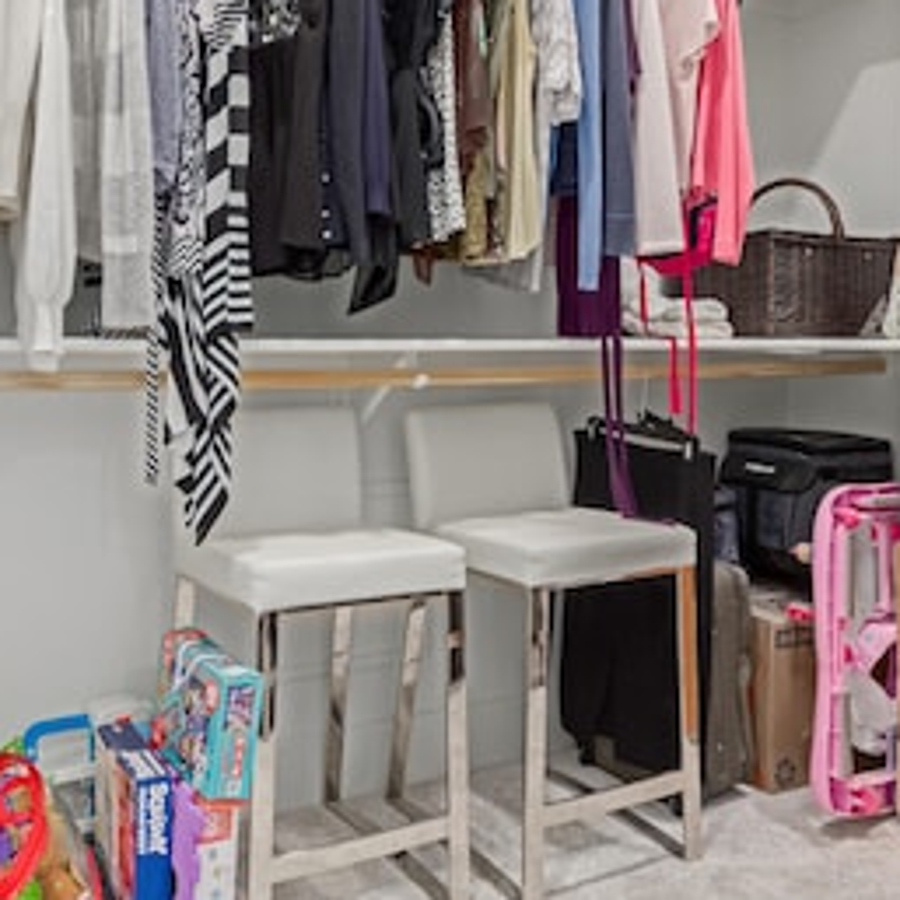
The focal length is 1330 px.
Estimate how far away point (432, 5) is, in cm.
190.9
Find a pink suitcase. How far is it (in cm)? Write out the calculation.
Position in the image: (856, 653)
Opposite edges: (852, 817), (859, 485)
Apparent size = √((859 - 852)² + (817 - 485)²) = 332 px
True size ≈ 54.0 cm
Depth = focal length · true size / apparent size = 1330 · 54.0 / 332 = 216.3 cm
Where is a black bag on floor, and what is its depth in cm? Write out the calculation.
Position in the image: (646, 621)
Opposite edges: (646, 418), (660, 768)
Apparent size = √((660 - 646)² + (768 - 418)²) = 350 px
True size ≈ 57.7 cm
Depth = focal length · true size / apparent size = 1330 · 57.7 / 350 = 219.3 cm
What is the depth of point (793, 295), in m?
2.332
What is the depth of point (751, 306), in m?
2.357
